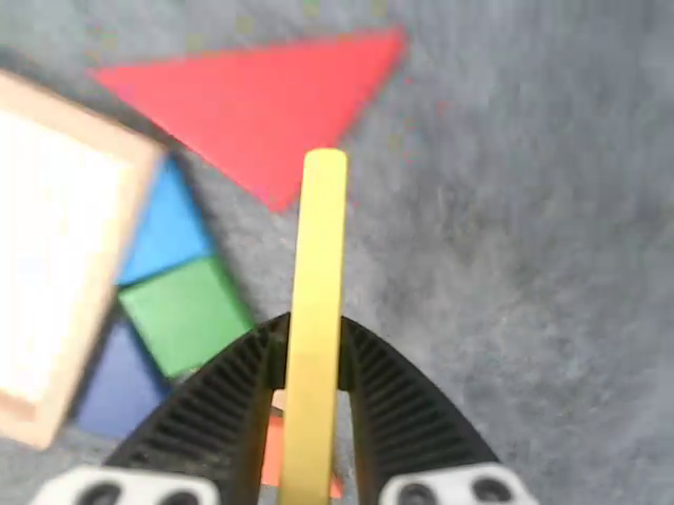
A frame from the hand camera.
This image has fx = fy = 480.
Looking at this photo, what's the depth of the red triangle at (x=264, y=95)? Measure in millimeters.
150 millimeters or so.
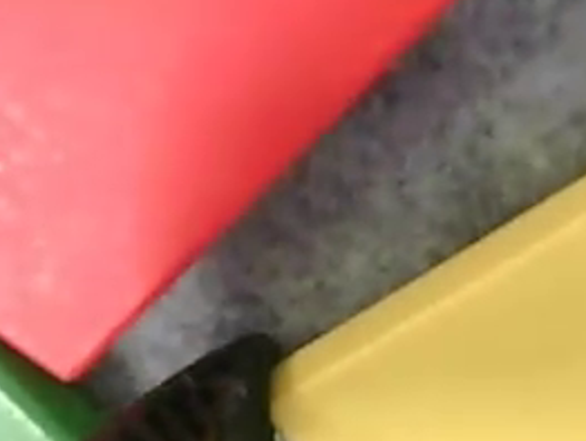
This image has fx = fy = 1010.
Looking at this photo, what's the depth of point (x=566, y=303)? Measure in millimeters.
102 millimeters or so.
